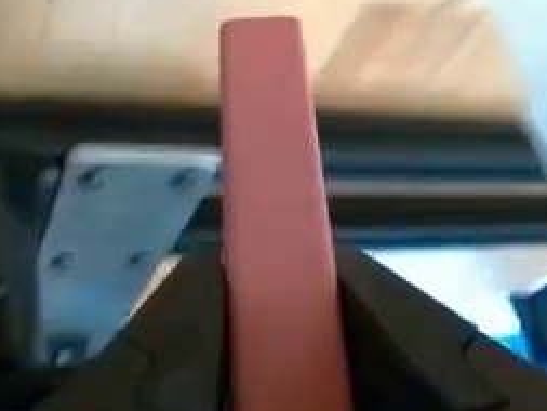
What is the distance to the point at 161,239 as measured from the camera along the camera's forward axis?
263mm

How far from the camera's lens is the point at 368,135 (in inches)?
10.54

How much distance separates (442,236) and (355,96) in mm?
120

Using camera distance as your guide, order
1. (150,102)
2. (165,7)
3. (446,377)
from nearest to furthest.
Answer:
(446,377)
(165,7)
(150,102)

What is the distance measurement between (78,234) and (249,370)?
0.170 metres

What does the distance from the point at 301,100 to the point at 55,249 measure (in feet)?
0.540

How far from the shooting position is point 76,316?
0.302 m

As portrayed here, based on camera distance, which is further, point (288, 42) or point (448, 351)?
point (288, 42)

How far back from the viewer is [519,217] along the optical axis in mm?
363

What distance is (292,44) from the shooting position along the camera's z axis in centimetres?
11.7

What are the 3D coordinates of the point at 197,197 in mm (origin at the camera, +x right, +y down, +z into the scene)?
(-27, -3, 245)

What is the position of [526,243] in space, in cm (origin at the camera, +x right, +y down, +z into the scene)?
(13.0, 1.9, 38.3)

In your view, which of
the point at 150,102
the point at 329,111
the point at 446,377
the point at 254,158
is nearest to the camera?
the point at 446,377

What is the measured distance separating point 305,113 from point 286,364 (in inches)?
1.61

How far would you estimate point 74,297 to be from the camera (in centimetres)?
28.7

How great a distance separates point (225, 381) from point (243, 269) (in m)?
0.015

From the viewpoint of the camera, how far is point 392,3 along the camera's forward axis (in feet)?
0.720

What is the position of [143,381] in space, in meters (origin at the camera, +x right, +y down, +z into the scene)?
(-0.012, 0.016, 0.065)

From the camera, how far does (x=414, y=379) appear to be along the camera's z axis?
0.072 m

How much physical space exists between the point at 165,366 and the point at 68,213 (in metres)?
0.174

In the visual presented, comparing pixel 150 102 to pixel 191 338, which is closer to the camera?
pixel 191 338

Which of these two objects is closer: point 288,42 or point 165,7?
point 288,42

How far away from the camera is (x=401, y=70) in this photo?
0.822 feet
